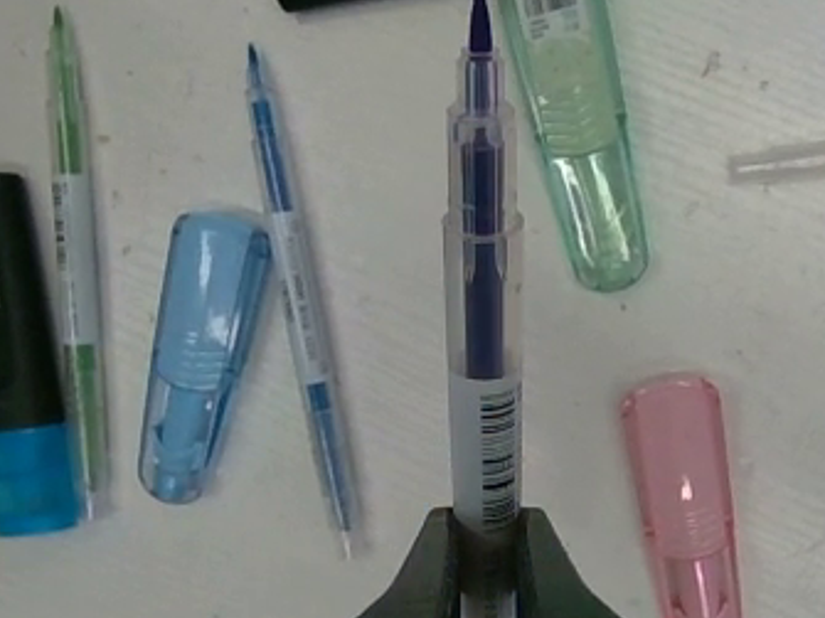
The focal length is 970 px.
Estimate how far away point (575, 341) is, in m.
0.27
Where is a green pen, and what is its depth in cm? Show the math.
Pixel: (70, 247)
Endpoints: (64, 13), (92, 519)
Apparent size = sqrt((92 - 64)^2 + (519 - 13)^2) = 507 px
Physical size ≈ 14.6 cm
Depth = focal length * physical size / apparent size = 970 * 14.6 / 507 = 27.9 cm
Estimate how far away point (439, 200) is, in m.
0.27
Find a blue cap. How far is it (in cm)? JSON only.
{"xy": [200, 350], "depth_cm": 26.9}
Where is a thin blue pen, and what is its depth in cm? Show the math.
Pixel: (299, 294)
Endpoints: (254, 47), (351, 555)
Apparent size = sqrt((351 - 254)^2 + (555 - 47)^2) = 517 px
Physical size ≈ 14.6 cm
Depth = focal length * physical size / apparent size = 970 * 14.6 / 517 = 27.4 cm
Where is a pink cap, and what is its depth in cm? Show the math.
Pixel: (688, 520)
Endpoints: (642, 530), (735, 518)
Apparent size = sqrt((735 - 642)^2 + (530 - 518)^2) = 94 px
Physical size ≈ 2.5 cm
Depth = focal length * physical size / apparent size = 970 * 2.5 / 94 = 25.8 cm
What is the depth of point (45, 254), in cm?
28.2
